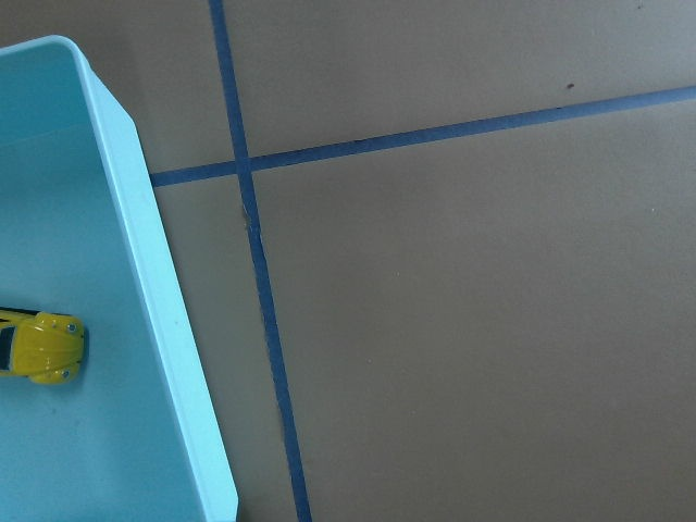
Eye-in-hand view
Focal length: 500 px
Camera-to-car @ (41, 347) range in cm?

33.4

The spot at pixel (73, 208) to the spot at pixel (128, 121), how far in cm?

7.6

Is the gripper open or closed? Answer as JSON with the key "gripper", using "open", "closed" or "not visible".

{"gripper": "not visible"}

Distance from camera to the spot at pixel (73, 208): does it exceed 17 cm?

yes

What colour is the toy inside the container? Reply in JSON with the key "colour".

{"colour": "yellow"}

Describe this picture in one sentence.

A light blue plastic bin holding a yellow toy car sits on a grey-brown surface marked with crossing lines of blue tape.

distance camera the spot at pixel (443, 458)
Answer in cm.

38.2

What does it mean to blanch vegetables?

Boil them briefly, then cool them in ice water.

